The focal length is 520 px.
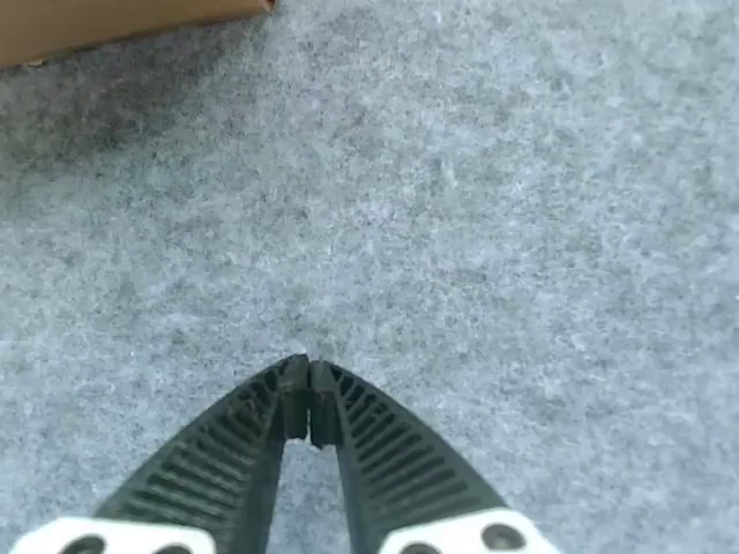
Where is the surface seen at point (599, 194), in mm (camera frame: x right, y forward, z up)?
(59, 131, 18)

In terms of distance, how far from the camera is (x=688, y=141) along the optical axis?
5.08 inches

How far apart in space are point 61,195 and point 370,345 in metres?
0.103

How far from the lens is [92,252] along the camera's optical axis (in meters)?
0.153

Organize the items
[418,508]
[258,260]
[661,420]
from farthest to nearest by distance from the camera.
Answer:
[258,260] > [661,420] > [418,508]

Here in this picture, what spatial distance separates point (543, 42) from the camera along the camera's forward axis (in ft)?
0.453

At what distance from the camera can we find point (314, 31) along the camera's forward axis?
5.92 inches

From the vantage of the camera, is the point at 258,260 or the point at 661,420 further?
the point at 258,260

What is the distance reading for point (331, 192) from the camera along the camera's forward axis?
0.468 feet

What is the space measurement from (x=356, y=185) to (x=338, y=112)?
0.85 inches

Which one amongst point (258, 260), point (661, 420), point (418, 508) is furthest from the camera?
point (258, 260)

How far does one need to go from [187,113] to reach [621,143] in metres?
0.118

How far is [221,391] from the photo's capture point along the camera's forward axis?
140 mm

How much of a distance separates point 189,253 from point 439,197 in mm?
70

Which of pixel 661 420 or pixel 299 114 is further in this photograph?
pixel 299 114

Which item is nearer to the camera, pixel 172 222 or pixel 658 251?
pixel 658 251

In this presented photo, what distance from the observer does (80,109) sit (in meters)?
0.160

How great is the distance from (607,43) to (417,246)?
0.071 m

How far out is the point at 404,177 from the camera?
0.140 meters

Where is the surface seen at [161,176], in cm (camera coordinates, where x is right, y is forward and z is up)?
(-5.8, 15.2, 2.7)

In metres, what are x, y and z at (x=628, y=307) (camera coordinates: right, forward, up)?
(0.064, 0.126, -0.009)

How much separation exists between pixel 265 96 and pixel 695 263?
0.119 metres

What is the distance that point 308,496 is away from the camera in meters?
0.132
